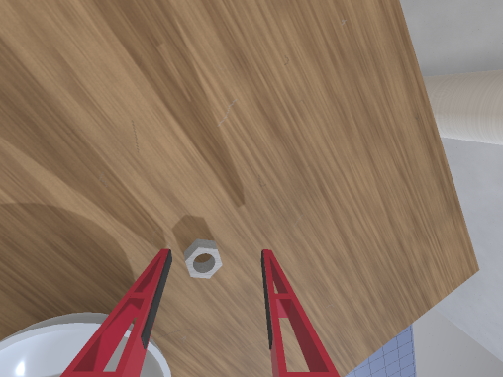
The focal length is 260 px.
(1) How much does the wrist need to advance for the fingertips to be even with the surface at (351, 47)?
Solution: 4.6 cm
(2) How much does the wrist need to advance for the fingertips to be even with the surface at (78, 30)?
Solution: 1.8 cm
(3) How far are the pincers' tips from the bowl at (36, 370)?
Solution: 10.0 cm
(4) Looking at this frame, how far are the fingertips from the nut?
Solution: 1.3 cm
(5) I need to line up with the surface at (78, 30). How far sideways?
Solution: Left: 4.8 cm
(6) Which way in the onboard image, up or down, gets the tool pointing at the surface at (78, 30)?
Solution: Up
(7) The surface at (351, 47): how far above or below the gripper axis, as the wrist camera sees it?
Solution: Up: 8.8 cm
